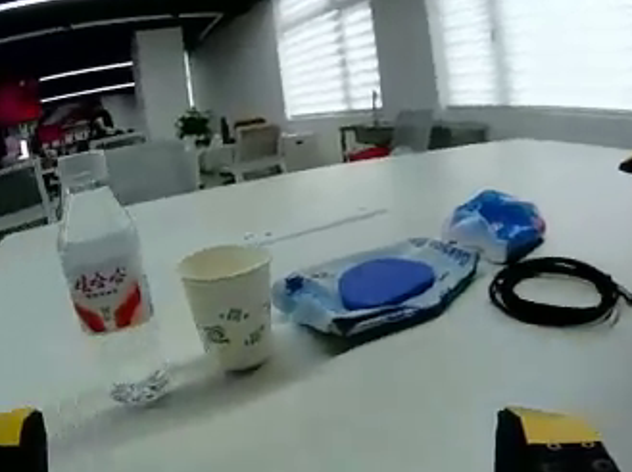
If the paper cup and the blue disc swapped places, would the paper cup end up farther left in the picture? no
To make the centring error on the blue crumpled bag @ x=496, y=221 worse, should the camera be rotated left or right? left
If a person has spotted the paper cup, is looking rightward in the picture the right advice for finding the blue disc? yes
